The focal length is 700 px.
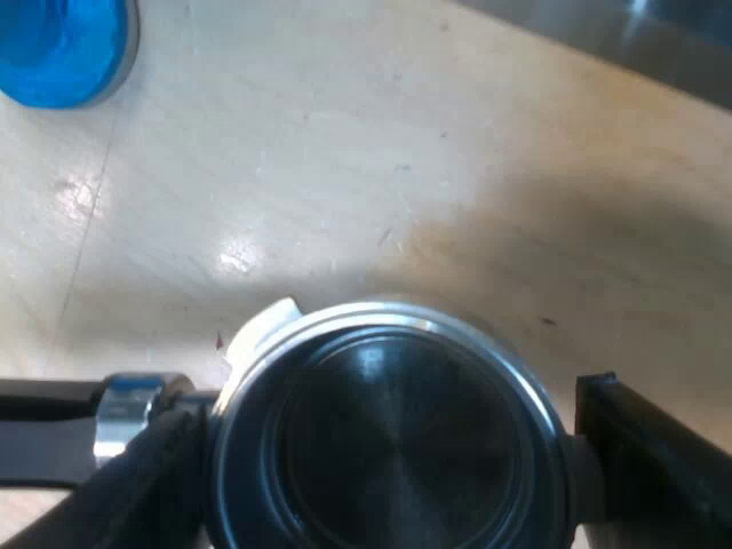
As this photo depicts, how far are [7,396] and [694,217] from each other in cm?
17.2

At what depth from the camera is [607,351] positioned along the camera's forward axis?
7.83 inches

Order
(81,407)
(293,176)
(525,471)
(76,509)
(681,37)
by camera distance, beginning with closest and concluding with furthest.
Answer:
(76,509) < (525,471) < (81,407) < (681,37) < (293,176)

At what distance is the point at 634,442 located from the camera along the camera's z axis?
0.097 m

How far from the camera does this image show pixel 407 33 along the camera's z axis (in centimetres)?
19.5

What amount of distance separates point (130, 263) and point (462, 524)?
149 mm

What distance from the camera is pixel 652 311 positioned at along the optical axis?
19.5cm

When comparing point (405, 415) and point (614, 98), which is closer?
point (405, 415)

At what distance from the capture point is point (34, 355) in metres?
0.238

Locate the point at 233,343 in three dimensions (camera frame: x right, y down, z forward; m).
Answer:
(-0.044, 0.017, 0.214)

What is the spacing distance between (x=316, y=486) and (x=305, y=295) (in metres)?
0.099

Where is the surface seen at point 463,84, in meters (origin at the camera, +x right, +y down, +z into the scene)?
(0.024, -0.056, 0.194)

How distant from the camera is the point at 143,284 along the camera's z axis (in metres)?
0.225

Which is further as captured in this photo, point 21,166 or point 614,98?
point 21,166

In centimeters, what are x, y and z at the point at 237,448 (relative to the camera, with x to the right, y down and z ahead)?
(-2.2, 2.5, 11.0)

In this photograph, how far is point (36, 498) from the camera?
0.815 feet

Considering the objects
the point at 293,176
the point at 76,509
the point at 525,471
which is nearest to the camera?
the point at 76,509

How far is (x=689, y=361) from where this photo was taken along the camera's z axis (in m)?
0.195

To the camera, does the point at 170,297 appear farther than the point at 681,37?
Yes

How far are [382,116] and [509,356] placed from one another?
11.4 cm

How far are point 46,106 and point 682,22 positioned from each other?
0.586ft

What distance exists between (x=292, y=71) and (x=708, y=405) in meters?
0.151

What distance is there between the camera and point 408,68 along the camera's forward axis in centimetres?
19.7
